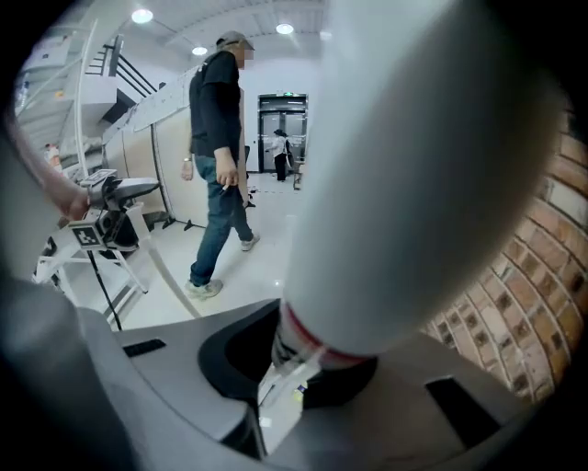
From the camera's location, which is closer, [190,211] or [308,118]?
[190,211]

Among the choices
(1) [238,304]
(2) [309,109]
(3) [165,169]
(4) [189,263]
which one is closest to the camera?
(1) [238,304]

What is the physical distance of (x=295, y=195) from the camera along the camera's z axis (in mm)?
2869

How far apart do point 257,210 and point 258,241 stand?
84.5cm

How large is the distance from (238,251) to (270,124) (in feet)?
18.25

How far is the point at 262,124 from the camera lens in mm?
4635

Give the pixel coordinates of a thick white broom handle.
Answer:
(404, 185)

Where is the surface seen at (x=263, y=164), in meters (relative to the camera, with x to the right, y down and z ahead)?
(-1.042, -2.797, 5.192)

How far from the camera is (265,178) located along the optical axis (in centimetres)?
429.8

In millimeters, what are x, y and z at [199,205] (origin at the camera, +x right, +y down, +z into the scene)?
(-1018, -320, 1408)

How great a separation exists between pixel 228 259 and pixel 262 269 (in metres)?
0.34

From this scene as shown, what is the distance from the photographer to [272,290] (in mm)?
943

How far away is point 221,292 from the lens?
0.89 meters

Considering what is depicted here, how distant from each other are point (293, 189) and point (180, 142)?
251.2 cm

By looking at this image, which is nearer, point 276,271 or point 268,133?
point 276,271

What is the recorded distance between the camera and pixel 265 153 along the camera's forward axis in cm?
494.8

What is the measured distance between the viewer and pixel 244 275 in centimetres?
104.1

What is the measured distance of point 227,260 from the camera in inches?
45.90
